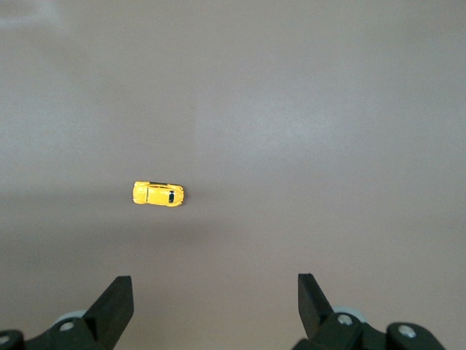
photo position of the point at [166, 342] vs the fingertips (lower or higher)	lower
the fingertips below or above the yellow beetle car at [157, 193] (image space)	below
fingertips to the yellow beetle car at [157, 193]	43.3 centimeters
